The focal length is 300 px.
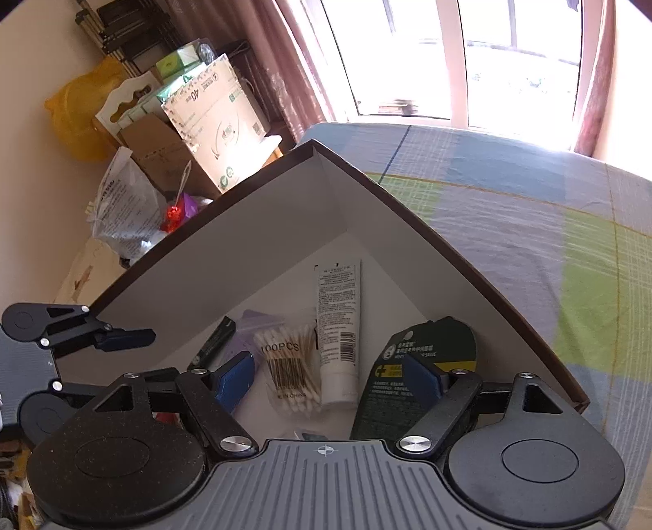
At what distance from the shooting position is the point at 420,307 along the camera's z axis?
9.61 inches

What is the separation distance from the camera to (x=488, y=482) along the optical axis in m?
0.040

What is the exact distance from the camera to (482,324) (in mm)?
152

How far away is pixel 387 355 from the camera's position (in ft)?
0.720

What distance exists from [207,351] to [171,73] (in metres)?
1.117

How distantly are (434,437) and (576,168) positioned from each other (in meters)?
0.407

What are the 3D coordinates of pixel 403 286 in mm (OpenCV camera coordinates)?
(66, 18, 254)

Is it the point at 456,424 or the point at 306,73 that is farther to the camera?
the point at 306,73

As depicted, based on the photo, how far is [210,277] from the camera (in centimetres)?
26.2

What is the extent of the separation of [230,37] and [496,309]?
1.630 meters

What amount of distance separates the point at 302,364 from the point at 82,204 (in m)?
1.471

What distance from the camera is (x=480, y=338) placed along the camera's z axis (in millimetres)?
165

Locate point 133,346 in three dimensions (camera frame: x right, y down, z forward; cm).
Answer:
(-16.3, 6.7, 21.5)

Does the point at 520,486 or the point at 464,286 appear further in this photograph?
the point at 464,286

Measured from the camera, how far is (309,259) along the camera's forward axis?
31.1 cm

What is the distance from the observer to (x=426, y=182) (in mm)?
331

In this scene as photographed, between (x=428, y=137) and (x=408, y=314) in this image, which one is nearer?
(x=408, y=314)
